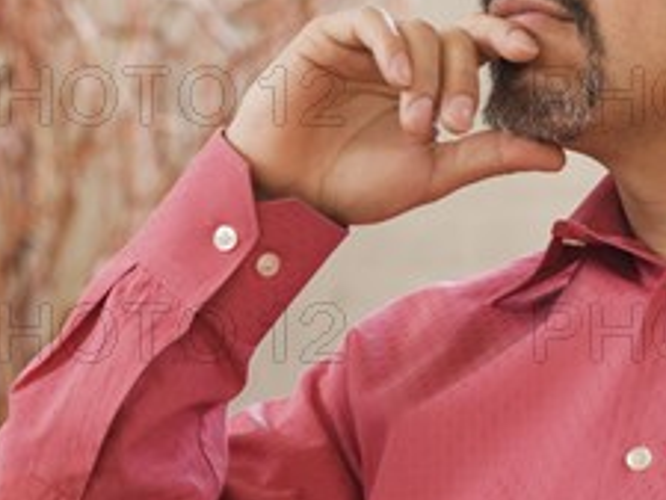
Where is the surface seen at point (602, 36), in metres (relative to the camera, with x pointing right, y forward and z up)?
(0.17, 1.59, 0.13)

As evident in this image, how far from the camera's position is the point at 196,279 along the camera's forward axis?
1.55 metres

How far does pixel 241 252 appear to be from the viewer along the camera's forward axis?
156 centimetres

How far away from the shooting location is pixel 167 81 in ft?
10.2

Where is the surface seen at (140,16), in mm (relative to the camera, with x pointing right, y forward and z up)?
(-223, 2916, 271)

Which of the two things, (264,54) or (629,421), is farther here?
(264,54)

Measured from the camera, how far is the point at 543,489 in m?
1.52

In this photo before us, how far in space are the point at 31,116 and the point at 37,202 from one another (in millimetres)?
98

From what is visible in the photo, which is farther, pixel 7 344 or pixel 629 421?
pixel 7 344

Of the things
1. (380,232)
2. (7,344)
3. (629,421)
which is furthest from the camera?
(380,232)

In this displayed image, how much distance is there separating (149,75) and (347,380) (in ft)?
4.55

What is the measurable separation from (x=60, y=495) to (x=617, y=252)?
15.2 inches

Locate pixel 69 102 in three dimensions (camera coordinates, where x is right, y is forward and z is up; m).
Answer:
(-0.30, 2.88, 0.17)

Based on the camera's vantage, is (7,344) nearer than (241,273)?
No

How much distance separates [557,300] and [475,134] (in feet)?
0.39

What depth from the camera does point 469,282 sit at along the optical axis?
5.61 feet

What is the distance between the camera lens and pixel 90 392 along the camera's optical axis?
1.55 meters

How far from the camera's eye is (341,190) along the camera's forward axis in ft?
5.29

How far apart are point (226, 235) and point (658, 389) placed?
0.93 feet

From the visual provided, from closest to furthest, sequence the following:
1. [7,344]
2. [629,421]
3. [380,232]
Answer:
[629,421] → [7,344] → [380,232]

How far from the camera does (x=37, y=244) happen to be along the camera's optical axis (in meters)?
2.81

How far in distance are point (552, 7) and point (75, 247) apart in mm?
1778

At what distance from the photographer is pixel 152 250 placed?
61.6 inches
